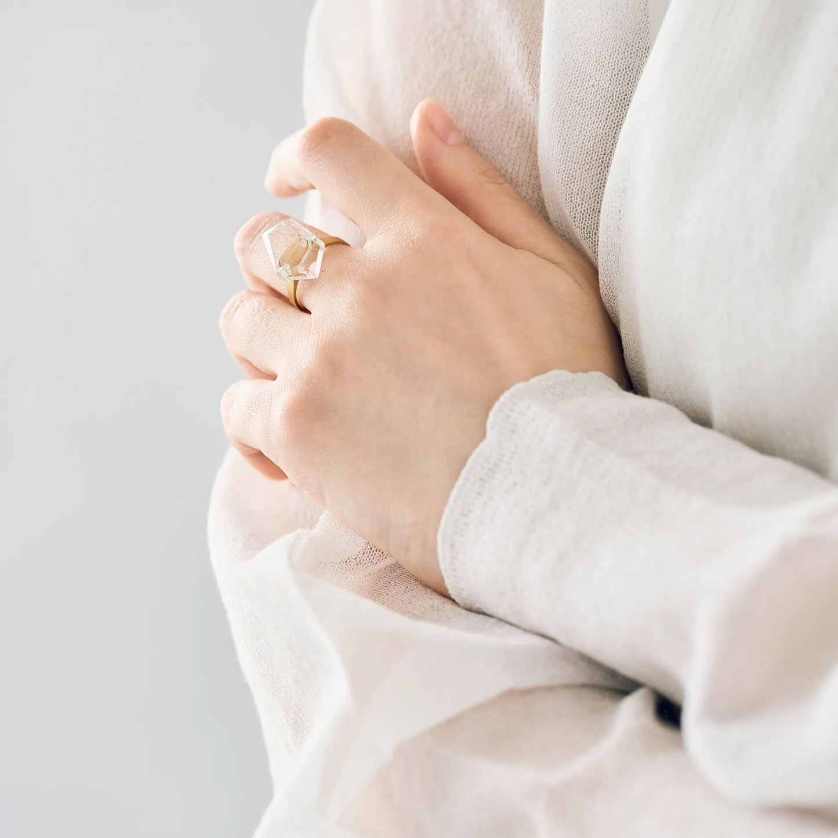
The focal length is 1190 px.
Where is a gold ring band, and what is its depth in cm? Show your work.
Location: (294, 282)
Edge pixels: (290, 303), (334, 235)
Apparent span = sqrt((334 - 290)**2 + (303 - 235)**2) = 81 px
Physical span ~ 1.7 cm
Distance = focal length * physical span / apparent span = 1190 * 1.7 / 81 = 25.0 cm
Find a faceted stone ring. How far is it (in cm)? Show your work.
Location: (296, 254)
Edge pixels: (291, 218), (303, 311)
Apparent span = sqrt((303 - 291)**2 + (311 - 218)**2) = 94 px
Physical span ~ 2.0 cm
Distance = focal length * physical span / apparent span = 1190 * 2.0 / 94 = 25.3 cm
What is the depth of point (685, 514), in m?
0.197
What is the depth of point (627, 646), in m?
0.199
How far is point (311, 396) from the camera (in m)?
0.242
